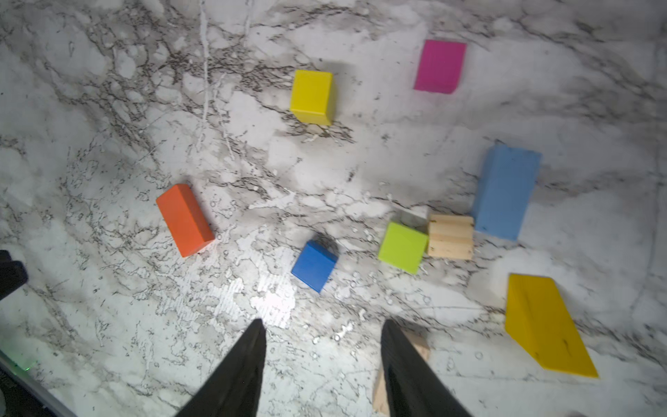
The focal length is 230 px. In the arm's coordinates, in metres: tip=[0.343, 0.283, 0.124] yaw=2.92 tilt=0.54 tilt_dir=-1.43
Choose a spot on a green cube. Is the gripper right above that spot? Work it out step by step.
Green cube: pixel (403, 247)
Going straight down, the gripper lands at: (347, 267)
Gap right in the image ≈ 0.045 m
Gap up in the image ≈ 0.020 m
Image right, in the arm's axes = (cos(yaw), sin(yaw)) = (cos(2.92), sin(2.92)) = (-0.976, 0.220)
Image up, in the arm's axes = (-sin(yaw), cos(yaw)) = (-0.220, -0.976)
Move = gap right × image right + gap up × image up = 0.045 × (-0.976, 0.220) + 0.020 × (-0.220, -0.976) = (-0.048, -0.010) m
Goal = tip + move = (0.343, 0.283) + (-0.048, -0.010) = (0.295, 0.273) m
Distance to move = √((-0.048)² + (-0.010)²) = 0.049 m
Lined up (within 0.02 m)? 0.049 ≥ 0.02, so no
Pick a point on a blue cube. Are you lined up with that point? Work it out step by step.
Blue cube: pixel (313, 265)
Going straight down, the gripper lands at: (347, 267)
Gap right in the image ≈ -0.027 m
Gap up in the image ≈ 0.004 m
Image right, in the arm's axes = (cos(yaw), sin(yaw)) = (cos(2.92), sin(2.92)) = (-0.976, 0.220)
Image up, in the arm's axes = (-sin(yaw), cos(yaw)) = (-0.220, -0.976)
Move = gap right × image right + gap up × image up = -0.027 × (-0.976, 0.220) + 0.004 × (-0.220, -0.976) = (0.025, -0.010) m
Goal = tip + move = (0.343, 0.283) + (0.025, -0.010) = (0.368, 0.273) m
Distance to move = √(0.025² + (-0.010)²) = 0.027 m
Lined up (within 0.02 m)? 0.027 ≥ 0.02, so no
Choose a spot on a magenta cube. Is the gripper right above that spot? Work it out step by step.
Magenta cube: pixel (439, 66)
Going straight down, the gripper lands at: (347, 267)
Gap right in the image ≈ 0.072 m
Gap up in the image ≈ 0.145 m
Image right, in the arm's axes = (cos(yaw), sin(yaw)) = (cos(2.92), sin(2.92)) = (-0.976, 0.220)
Image up, in the arm's axes = (-sin(yaw), cos(yaw)) = (-0.220, -0.976)
Move = gap right × image right + gap up × image up = 0.072 × (-0.976, 0.220) + 0.145 × (-0.220, -0.976) = (-0.102, -0.126) m
Goal = tip + move = (0.343, 0.283) + (-0.102, -0.126) = (0.241, 0.157) m
Distance to move = √((-0.102)² + (-0.126)²) = 0.162 m
Lined up (within 0.02 m)? 0.162 ≥ 0.02, so no
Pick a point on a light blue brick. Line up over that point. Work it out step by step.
Light blue brick: pixel (505, 193)
Going straight down, the gripper lands at: (347, 267)
Gap right in the image ≈ 0.114 m
Gap up in the image ≈ 0.057 m
Image right, in the arm's axes = (cos(yaw), sin(yaw)) = (cos(2.92), sin(2.92)) = (-0.976, 0.220)
Image up, in the arm's axes = (-sin(yaw), cos(yaw)) = (-0.220, -0.976)
Move = gap right × image right + gap up × image up = 0.114 × (-0.976, 0.220) + 0.057 × (-0.220, -0.976) = (-0.124, -0.031) m
Goal = tip + move = (0.343, 0.283) + (-0.124, -0.031) = (0.219, 0.252) m
Distance to move = √((-0.124)² + (-0.031)²) = 0.128 m
Already lined up (within 0.02 m)? 0.128 ≥ 0.02, so no
